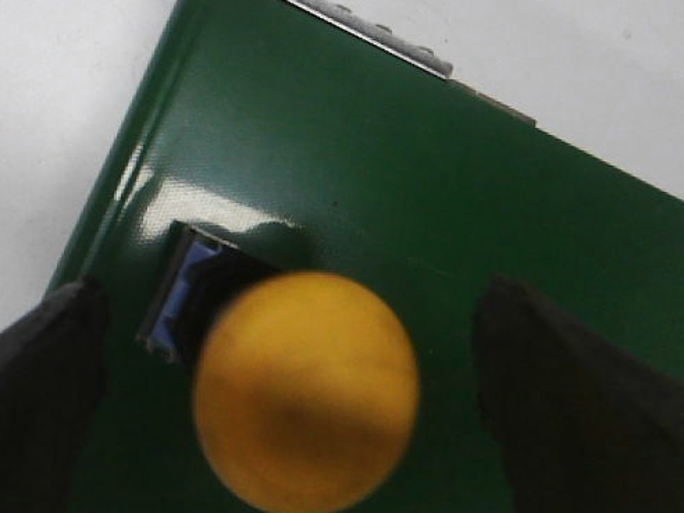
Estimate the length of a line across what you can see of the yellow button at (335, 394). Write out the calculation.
True size ≈ 4.3 cm
Edges: (193, 394), (417, 394)
Apparent size = 417 - 193 = 224 px
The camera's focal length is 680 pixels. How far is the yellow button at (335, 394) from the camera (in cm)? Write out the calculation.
Distance from the camera = focal length · true size / apparent size = 680 · 4.3 / 224 = 13.1 cm
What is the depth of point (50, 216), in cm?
23.7
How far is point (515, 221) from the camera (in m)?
0.203
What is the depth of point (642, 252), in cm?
21.4
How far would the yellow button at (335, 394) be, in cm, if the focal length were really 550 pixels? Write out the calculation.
Distance from the camera = focal length · true size / apparent size = 550 · 4.3 / 224 = 10.6 cm
